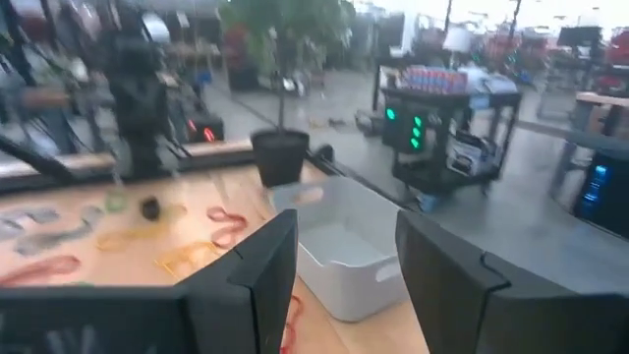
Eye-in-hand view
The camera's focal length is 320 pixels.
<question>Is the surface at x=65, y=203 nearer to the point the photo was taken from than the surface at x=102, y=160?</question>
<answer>Yes</answer>
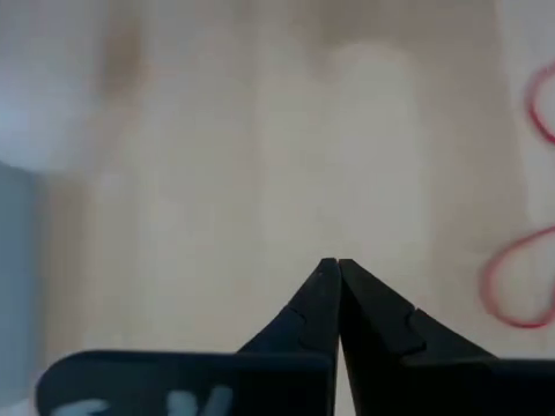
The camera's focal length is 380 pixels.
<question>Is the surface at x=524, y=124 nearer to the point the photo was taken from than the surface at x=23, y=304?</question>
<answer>Yes</answer>
